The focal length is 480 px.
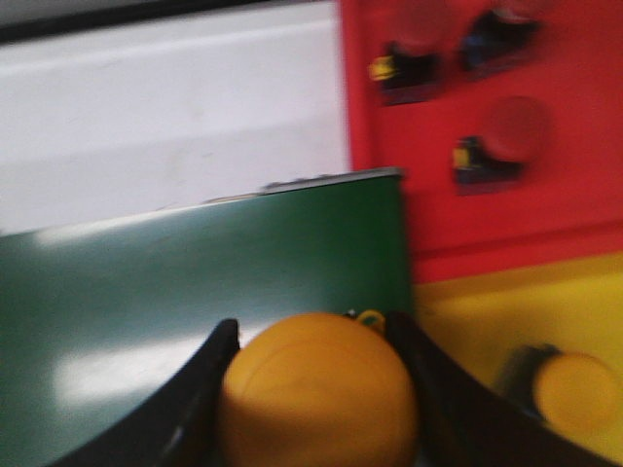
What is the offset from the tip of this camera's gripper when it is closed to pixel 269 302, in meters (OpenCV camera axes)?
(-0.024, 0.009, 0.130)

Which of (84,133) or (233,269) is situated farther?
(84,133)

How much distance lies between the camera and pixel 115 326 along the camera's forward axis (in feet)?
0.818

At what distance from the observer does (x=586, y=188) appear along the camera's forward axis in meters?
0.316

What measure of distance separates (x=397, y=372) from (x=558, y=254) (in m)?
0.242

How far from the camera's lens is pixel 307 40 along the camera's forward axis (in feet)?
1.184

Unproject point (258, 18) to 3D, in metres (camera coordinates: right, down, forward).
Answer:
(-0.043, -0.157, 0.367)

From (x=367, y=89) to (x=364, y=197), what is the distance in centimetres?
10.9

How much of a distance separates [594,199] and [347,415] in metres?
0.294

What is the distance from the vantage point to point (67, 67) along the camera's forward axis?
36.8cm

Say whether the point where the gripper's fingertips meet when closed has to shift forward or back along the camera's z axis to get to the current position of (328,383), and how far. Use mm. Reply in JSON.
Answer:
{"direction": "back", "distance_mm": 33}

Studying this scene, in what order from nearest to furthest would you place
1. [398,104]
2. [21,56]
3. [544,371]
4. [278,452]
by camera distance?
1. [278,452]
2. [544,371]
3. [398,104]
4. [21,56]

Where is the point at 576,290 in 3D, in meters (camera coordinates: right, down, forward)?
(0.163, 0.042, 0.300)

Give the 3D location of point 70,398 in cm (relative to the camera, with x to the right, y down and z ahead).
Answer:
(-12.3, 8.8, 24.2)

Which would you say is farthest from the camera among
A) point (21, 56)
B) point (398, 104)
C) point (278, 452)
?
point (21, 56)

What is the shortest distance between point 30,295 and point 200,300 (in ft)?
0.298

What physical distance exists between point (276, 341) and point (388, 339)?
0.089 feet

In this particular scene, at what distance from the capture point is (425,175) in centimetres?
32.5

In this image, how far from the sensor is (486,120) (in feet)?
0.838

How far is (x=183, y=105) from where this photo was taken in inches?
13.95

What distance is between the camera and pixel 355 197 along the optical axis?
0.256 m

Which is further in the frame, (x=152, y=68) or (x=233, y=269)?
(x=152, y=68)

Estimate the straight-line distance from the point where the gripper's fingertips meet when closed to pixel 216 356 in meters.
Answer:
0.032

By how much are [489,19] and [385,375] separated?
281 mm

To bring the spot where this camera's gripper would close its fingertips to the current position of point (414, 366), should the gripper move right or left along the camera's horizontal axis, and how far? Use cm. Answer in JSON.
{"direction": "right", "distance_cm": 1.8}

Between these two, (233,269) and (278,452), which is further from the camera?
(233,269)

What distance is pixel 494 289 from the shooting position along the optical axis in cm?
30.2
